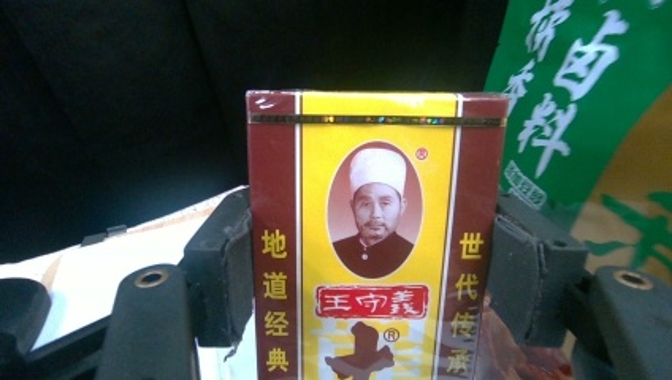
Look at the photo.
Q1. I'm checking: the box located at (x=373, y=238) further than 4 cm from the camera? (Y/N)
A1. Y

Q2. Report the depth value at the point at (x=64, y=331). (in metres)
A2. It's roughly 0.25 m from the lens.

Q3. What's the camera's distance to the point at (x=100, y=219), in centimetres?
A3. The depth is 108 cm.

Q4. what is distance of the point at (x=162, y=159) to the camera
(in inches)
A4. It's 42 in away.

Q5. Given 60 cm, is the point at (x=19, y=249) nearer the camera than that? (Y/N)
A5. N

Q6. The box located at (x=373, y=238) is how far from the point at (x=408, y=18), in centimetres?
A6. Somewhere around 121 cm.

